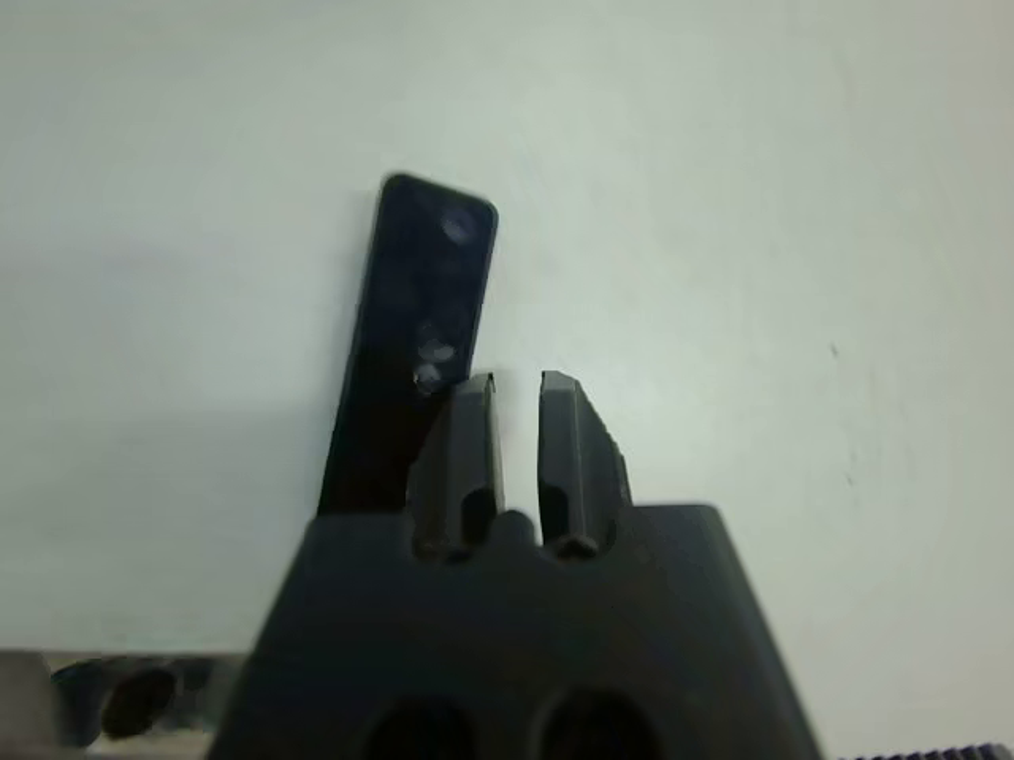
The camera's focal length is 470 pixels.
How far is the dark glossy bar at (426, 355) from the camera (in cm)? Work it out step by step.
Actual size: about 2.9 cm
Edges: (352, 341), (470, 364)
Size in the image = sqrt((470 - 352)^2 + (364 - 341)^2) = 120 px
Distance from the camera = focal length * actual size / size in the image = 470 * 2.9 / 120 = 11.4 cm
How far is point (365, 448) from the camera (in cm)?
11.2
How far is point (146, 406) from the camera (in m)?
0.107
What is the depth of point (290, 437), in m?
0.117
